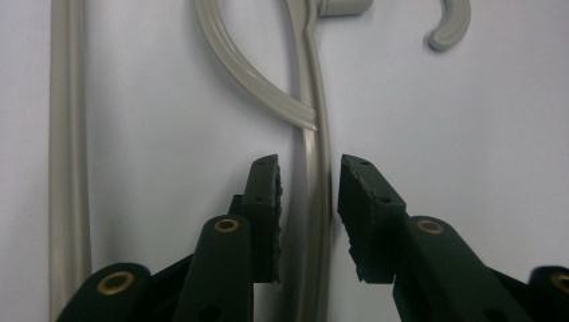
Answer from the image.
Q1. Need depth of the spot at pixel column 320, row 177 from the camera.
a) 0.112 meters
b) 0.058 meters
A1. a) 0.112 meters

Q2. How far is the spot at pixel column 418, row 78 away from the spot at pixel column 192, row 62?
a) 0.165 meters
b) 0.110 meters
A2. b) 0.110 meters

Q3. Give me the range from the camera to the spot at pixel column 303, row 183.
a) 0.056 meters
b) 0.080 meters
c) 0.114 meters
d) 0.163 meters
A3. c) 0.114 meters

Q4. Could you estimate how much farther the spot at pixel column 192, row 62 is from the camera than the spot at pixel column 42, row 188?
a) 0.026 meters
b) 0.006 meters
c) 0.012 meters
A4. a) 0.026 meters

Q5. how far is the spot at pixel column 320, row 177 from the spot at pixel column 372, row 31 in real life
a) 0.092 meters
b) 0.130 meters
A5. a) 0.092 meters

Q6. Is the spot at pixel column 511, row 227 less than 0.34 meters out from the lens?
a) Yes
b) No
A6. a) Yes

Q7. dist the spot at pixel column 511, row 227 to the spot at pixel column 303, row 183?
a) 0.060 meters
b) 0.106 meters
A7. b) 0.106 meters

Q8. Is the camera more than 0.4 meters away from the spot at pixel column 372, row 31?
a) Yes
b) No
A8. b) No

